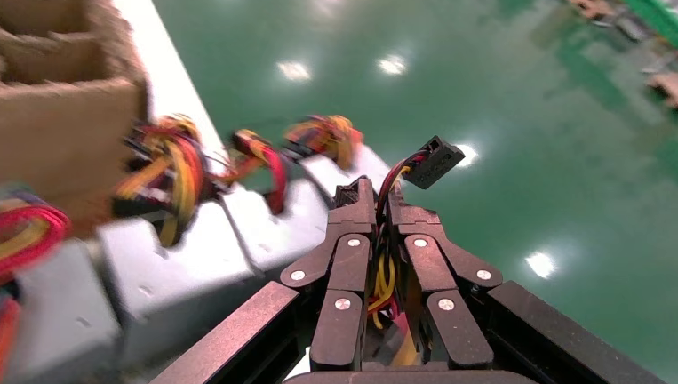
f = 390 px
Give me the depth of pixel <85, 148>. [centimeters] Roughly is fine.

36 cm

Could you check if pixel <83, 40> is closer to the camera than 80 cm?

Yes

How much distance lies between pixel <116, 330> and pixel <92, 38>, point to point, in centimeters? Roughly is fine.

28 cm

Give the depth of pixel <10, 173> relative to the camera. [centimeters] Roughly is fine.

34 cm

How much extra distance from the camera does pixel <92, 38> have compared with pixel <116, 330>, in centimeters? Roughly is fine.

13 cm

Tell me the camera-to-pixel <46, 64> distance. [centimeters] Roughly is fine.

37 cm

